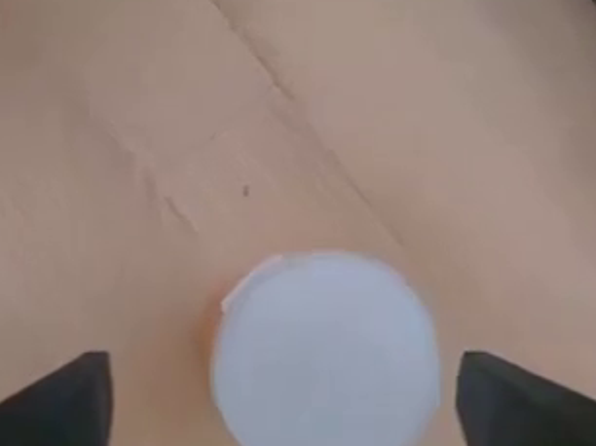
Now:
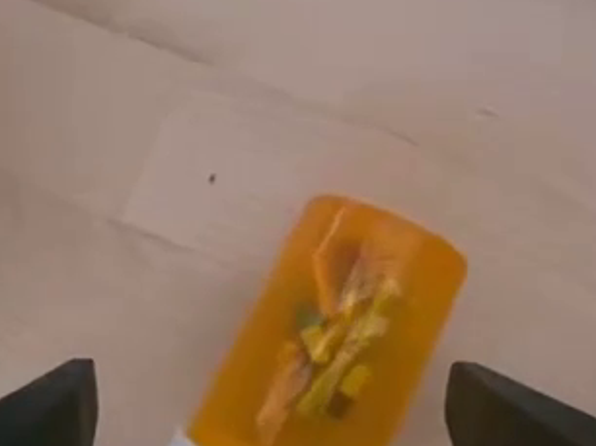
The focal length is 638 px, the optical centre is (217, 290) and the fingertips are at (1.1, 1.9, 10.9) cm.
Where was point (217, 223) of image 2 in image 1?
[234, 228]
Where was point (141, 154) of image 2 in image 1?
[200, 139]
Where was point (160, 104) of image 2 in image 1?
[237, 108]
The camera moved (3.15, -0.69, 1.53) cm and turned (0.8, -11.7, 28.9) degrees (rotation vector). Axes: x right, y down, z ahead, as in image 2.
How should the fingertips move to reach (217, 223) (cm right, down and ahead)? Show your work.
Same point in image 1: (234, 228)
Lens distortion: small
Corrected for the turn = (234, 228) rotated by (-0.8, 11.7, -28.9) degrees = (330, 202)
Shift in x = 330 − 217 = 113 px
Pixels from centre = 330 − 217 = 113 px
Depth = (focal length × move right − pixels from centre × move ahead) / shift = (638 × 3.15 − 113 × 1.53) / 113 = (2009.7 − 172.89) / 113 = 1836.81 / 113 = 16.3 cm
Right of the camera = (x − centre x) × depth / focal length = (217 − 217) × 16.3 / 638 = 0.0 cm
Down from the camera = (y − centre y) × depth / focal length = (223 − 290) × 16.3 / 638 = -1.7 cm
Offset = (right, down, depth) − fingertips = (0.0, -1.7, 16.3) − (1.1, 1.9, 10.9) = (-1.1, -3.6, 5.4) cm
Between the fingers? no
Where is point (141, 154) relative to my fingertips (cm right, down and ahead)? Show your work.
Same point in image 1: (200, 139)
Lens distortion: small
Corrected for the turn = (200, 139) rotated by (-0.8, 11.7, -28.9) degrees = (256, 142)
Shift in x = 256 − 141 = 115 px
Pixels from centre = 256 − 217 = 39 px
Depth = (focal length × move right − pixels from centre × move ahead) / shift = (638 × 3.15 − 39 × 1.53) / 115 = (2009.7 − 59.67) / 115 = 1950.03 / 115 = 17.0 cm
Right of the camera = (x − centre x) × depth / focal length = (141 − 217) × 17.0 / 638 = -2.0 cm
Down from the camera = (y − centre y) × depth / focal length = (154 − 290) × 17.0 / 638 = -3.6 cm
Offset = (right, down, depth) − fingertips = (-2.0, -3.6, 17.0) − (1.1, 1.9, 10.9) = (-3.1, -5.5, 6.1) cm
Between the fingers? no
